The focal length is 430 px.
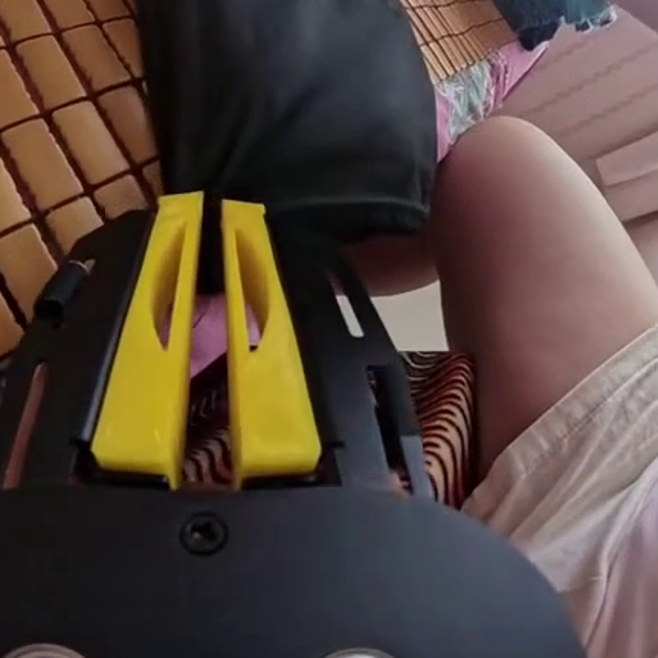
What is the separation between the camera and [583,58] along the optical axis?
1.237m

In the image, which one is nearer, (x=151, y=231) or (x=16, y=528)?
(x=16, y=528)

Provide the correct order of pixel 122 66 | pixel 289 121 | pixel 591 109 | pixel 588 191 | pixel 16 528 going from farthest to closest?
pixel 591 109
pixel 588 191
pixel 289 121
pixel 122 66
pixel 16 528

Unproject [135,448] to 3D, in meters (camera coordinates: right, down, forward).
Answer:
(-0.029, 0.020, 0.064)

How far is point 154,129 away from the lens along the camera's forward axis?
17.0 cm

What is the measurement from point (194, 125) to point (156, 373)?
145 mm

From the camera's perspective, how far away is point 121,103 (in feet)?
0.520

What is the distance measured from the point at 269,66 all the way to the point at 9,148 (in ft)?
0.474

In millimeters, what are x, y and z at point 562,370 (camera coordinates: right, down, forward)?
(164, 37, 294)

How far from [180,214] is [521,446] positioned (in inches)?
10.50

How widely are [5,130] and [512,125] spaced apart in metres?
0.429

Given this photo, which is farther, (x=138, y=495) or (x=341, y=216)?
(x=341, y=216)

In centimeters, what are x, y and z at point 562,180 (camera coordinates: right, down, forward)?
(21.4, -11.4, 34.8)

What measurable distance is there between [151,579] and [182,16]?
0.230 m

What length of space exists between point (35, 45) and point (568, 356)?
0.372 m

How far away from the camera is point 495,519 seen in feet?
0.883

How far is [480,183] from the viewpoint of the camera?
14.36 inches

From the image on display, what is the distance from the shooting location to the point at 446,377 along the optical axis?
31.1cm

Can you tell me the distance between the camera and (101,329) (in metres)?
0.075

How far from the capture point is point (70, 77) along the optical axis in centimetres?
14.1

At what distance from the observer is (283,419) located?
0.245ft

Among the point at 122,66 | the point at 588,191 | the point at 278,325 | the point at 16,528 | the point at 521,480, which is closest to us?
the point at 16,528

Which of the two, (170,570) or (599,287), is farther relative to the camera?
(599,287)
